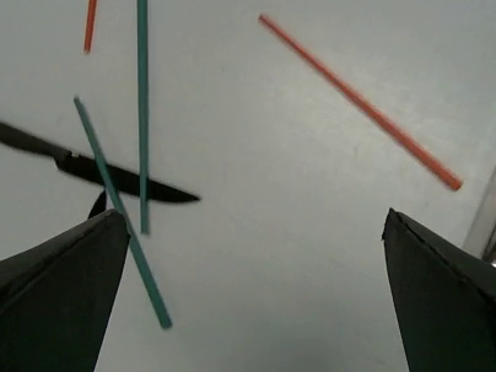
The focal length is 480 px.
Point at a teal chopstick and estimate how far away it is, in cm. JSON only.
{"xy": [147, 278], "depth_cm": 35.8}
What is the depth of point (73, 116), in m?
0.39
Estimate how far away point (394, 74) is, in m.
0.34
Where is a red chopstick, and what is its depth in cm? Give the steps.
Position in the image: (431, 163)
Endpoints: (261, 14), (460, 188)
Span in the image = √((460 − 261)² + (188 − 14)²) = 264 px
True span ≈ 19.2 cm
Distance from the camera = focal length × true span / span in the image = 480 × 19.2 / 264 = 34.9 cm
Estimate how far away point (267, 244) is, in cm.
34.6
